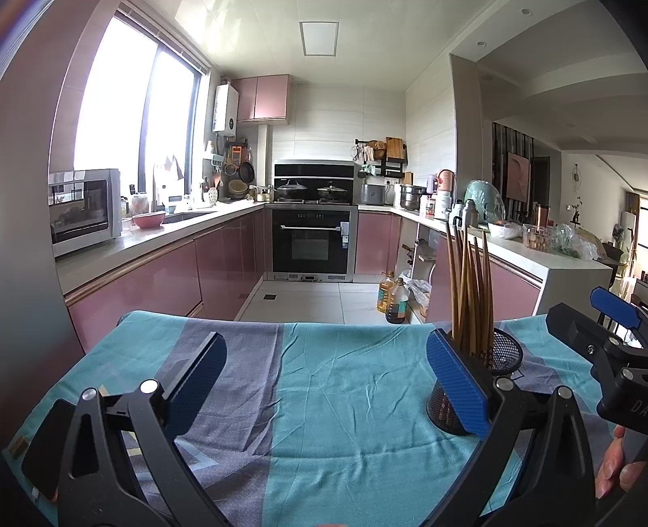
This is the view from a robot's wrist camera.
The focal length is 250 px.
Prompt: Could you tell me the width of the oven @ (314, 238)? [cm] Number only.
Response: 81.0

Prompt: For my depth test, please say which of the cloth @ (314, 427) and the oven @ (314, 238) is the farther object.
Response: oven

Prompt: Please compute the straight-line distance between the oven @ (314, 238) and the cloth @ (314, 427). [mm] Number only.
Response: 2215

